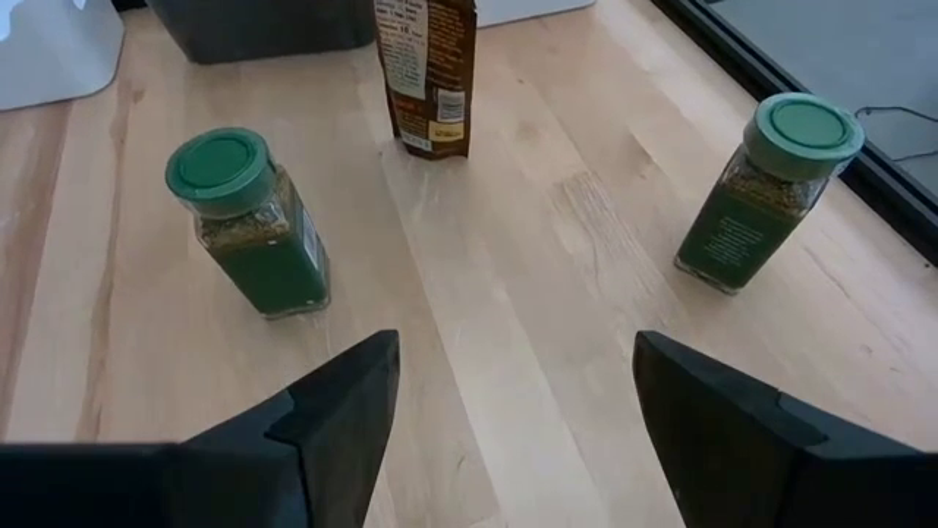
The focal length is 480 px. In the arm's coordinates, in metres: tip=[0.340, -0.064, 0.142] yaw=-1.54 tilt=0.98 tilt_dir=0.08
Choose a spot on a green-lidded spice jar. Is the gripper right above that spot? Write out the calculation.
Green-lidded spice jar: pixel (802, 137)
Going straight down, the gripper lands at: (516, 483)
Offset right in the picture ≈ 0.129 m
Offset up in the picture ≈ 0.114 m
Picture right, in the arm's axes = (cos(yaw), sin(yaw)) = (cos(-1.54), sin(-1.54)) = (0.031, -1.000)
Picture up, in the arm's axes = (-sin(yaw), cos(yaw)) = (1.000, 0.031)
Move = offset right * picture right + offset up * picture up = 0.129 * (0.031, -1.000) + 0.114 * (1.000, 0.031) = (0.118, -0.125) m
New position = tip + move = (0.340, -0.064) + (0.118, -0.125) = (0.458, -0.189) m
Distance to move = sqrt(0.118^2 + (-0.125)^2) = 0.172 m
Lined up (within 0.02 m)? 0.172 >= 0.02, so no
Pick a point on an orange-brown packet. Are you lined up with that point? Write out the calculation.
Orange-brown packet: pixel (425, 27)
Going straight down, the gripper lands at: (516, 483)
Offset right in the picture ≈ -0.042 m
Offset up in the picture ≈ 0.237 m
Picture right, in the arm's axes = (cos(yaw), sin(yaw)) = (cos(-1.54), sin(-1.54)) = (0.031, -1.000)
Picture up, in the arm's axes = (-sin(yaw), cos(yaw)) = (1.000, 0.031)
Move = offset right * picture right + offset up * picture up = -0.042 * (0.031, -1.000) + 0.237 * (1.000, 0.031) = (0.236, 0.049) m
New position = tip + move = (0.340, -0.064) + (0.236, 0.049) = (0.576, -0.015) m
Distance to move = sqrt(0.236^2 + 0.049^2) = 0.241 m
Lined up (within 0.02 m)? 0.241 >= 0.02, so no
